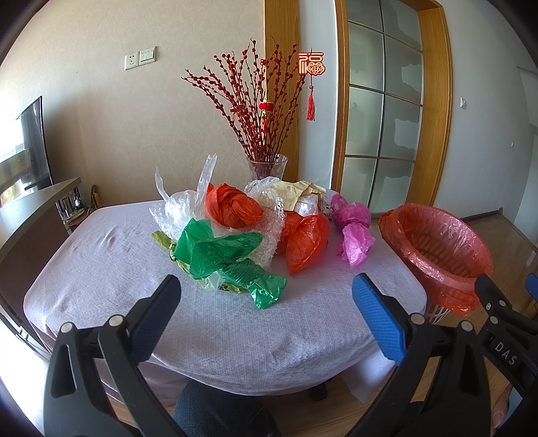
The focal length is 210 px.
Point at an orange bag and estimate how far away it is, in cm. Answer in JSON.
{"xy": [228, 205], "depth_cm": 28.6}
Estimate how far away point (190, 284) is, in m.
0.254
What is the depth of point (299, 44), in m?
0.685
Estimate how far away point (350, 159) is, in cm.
135.2
